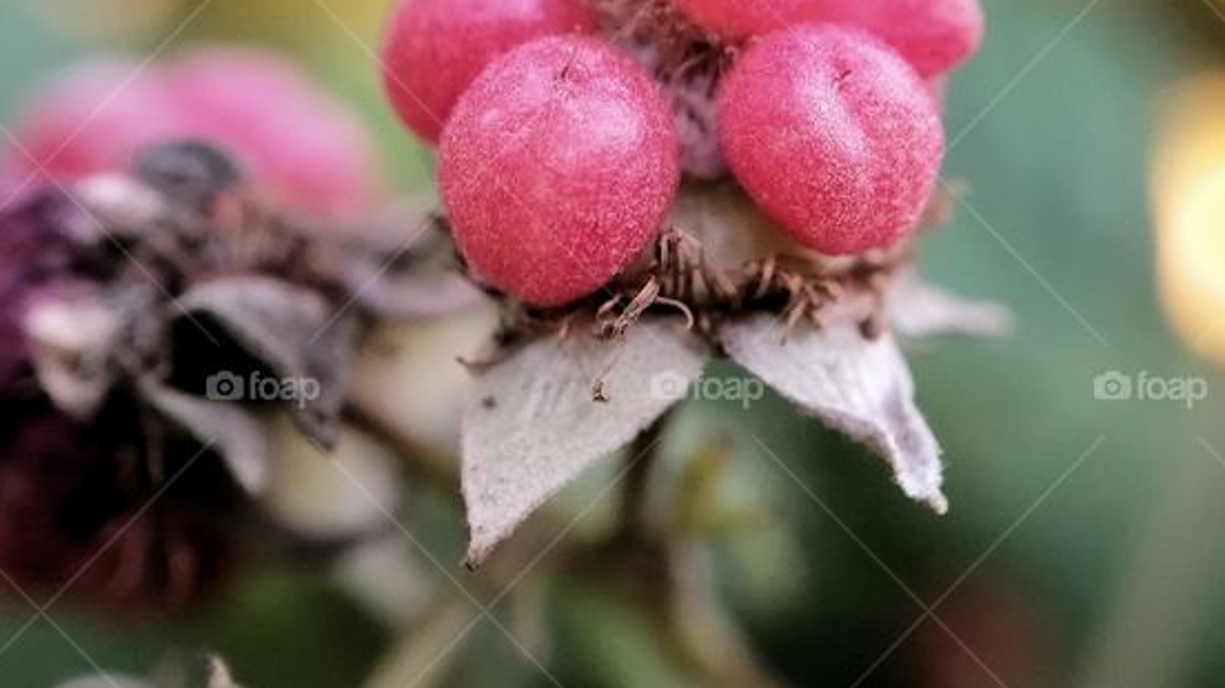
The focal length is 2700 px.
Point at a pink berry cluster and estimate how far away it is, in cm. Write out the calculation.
Pixel: (671, 54)
Opposite edges: (382, 67), (977, 41)
Apparent size = sqrt((977 - 382)**2 + (67 - 41)**2) = 596 px
True size ~ 1.3 cm
Distance = focal length * true size / apparent size = 2700 * 1.3 / 596 = 5.9 cm
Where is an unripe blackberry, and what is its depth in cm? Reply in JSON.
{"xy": [132, 327], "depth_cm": 6.4}
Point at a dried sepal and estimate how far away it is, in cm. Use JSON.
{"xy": [564, 416], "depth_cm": 5.8}
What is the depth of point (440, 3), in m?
0.060
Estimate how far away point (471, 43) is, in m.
0.060
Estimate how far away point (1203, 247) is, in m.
0.094
